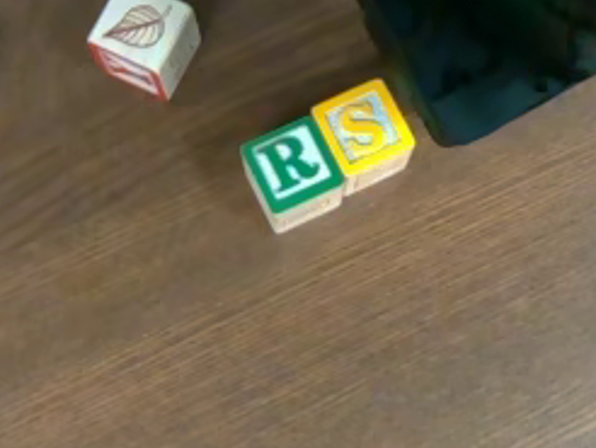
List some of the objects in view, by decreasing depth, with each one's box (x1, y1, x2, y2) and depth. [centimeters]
wooden letter block: [313, 80, 414, 194], 29.8 cm
wooden letter block: [242, 116, 344, 232], 29.3 cm

